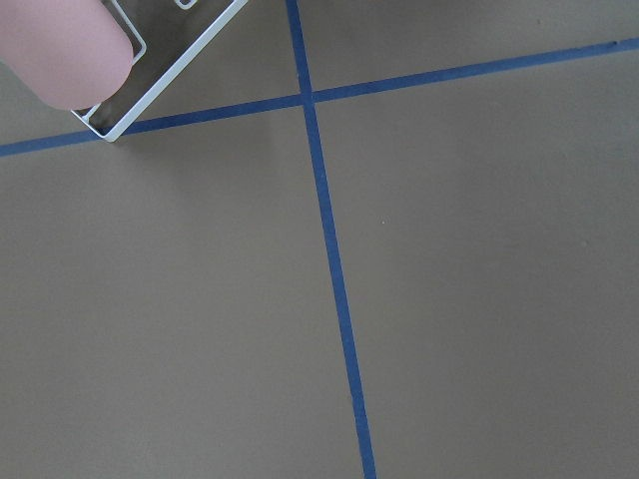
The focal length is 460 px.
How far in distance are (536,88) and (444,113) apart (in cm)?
7.9

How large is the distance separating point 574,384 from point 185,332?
31.7 cm

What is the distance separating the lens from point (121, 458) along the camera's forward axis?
37.4 centimetres

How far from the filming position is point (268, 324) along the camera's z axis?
0.38 meters

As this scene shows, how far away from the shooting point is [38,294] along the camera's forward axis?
1.255 feet

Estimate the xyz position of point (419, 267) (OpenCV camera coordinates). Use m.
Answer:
(0.082, 0.021, 0.380)

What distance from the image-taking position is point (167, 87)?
39.1 centimetres

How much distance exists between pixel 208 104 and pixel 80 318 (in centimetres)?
20.7

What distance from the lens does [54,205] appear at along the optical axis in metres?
0.39

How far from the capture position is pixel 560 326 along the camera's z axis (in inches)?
14.78

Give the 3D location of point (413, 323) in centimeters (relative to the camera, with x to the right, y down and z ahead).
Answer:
(7.6, 6.6, 37.7)

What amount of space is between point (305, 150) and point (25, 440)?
330 mm

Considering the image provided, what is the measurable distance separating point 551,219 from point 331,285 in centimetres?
18.8

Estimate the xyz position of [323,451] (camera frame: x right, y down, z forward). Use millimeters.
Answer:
(3, 168, 372)

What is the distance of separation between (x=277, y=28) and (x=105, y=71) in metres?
0.15

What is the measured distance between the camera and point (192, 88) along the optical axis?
1.282 feet

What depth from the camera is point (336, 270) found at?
38.1 centimetres

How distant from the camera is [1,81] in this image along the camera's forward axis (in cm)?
39.3
